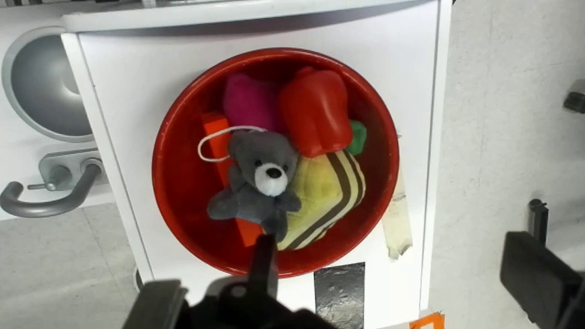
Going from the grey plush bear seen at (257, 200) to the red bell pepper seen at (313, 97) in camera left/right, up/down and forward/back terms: 3.3 centimetres to the right, 5.7 centimetres up and 1.7 centimetres back.
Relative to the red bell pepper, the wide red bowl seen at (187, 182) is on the left in the image.
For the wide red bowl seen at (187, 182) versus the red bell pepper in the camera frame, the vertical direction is down.
